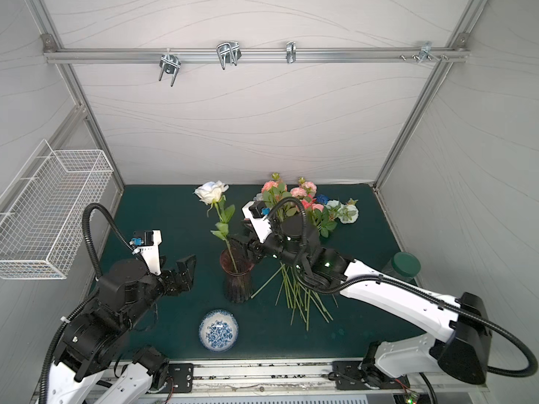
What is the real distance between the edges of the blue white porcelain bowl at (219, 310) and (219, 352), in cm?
11.5
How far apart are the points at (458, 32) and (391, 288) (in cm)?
82.3
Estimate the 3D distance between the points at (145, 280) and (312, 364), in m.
0.601
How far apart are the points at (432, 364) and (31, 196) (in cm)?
96.7
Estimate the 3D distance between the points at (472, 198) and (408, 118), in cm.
39.7
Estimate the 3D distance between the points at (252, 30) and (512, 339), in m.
0.908
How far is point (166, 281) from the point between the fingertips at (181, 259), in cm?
10.2
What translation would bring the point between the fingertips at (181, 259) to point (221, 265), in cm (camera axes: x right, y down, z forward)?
8.9, 3.3, 9.2
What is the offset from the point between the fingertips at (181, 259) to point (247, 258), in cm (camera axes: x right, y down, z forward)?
15.7, -0.4, -1.1
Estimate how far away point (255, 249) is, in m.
0.613
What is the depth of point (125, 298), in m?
0.442
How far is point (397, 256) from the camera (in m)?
0.891
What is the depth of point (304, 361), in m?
0.787
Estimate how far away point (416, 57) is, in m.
0.808
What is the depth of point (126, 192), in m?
1.255
